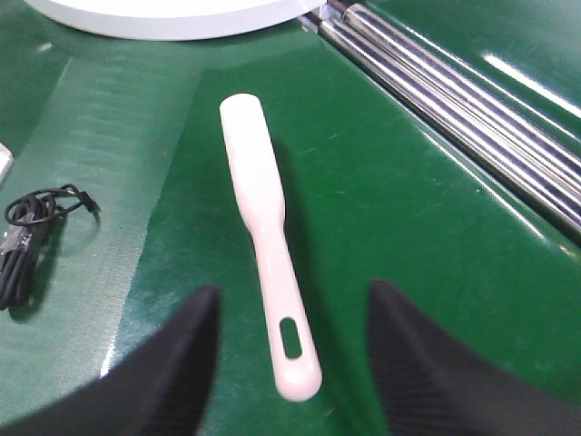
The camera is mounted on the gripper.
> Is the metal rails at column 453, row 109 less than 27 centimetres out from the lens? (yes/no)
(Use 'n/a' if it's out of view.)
No
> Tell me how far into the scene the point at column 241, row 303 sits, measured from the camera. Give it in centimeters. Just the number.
36.3
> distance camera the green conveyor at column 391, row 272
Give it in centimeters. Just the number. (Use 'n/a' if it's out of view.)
37.7
